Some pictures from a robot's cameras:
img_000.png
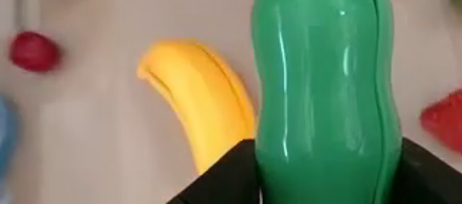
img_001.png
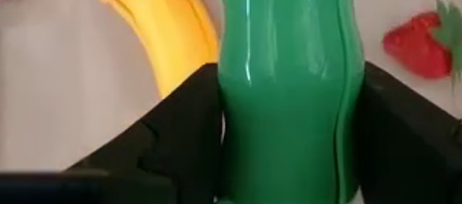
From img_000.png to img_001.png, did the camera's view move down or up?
down
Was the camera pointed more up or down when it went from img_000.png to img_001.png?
down
